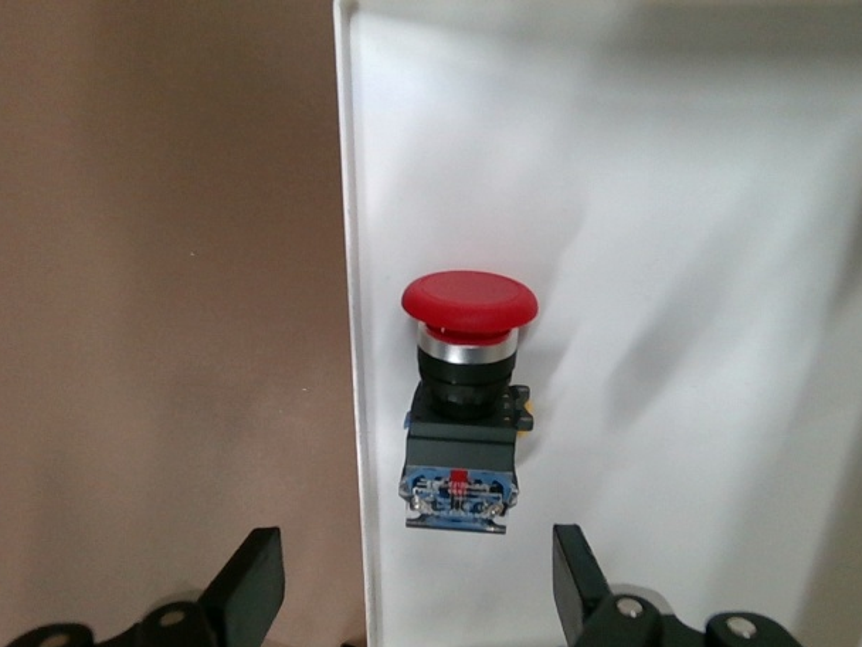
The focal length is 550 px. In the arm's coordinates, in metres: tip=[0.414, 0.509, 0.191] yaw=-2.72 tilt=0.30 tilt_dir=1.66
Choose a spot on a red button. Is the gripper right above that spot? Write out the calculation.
Red button: pixel (468, 403)
Where the gripper would land: (424, 504)
Offset right in the picture ≈ 0.015 m
Offset up in the picture ≈ 0.036 m
Picture right, in the arm's axes = (cos(yaw), sin(yaw)) = (cos(-2.72), sin(-2.72)) = (-0.912, -0.409)
Picture up, in the arm's axes = (-sin(yaw), cos(yaw)) = (0.409, -0.912)
Move = offset right × picture right + offset up × picture up = 0.015 × (-0.912, -0.409) + 0.036 × (0.409, -0.912) = (0.001, -0.039) m
Goal = tip + move = (0.414, 0.509) + (0.001, -0.039) = (0.415, 0.470) m
Length of the move = √(0.001² + (-0.039)²) = 0.039 m
Lined up (within 0.02 m)? 0.039 ≥ 0.02, so no
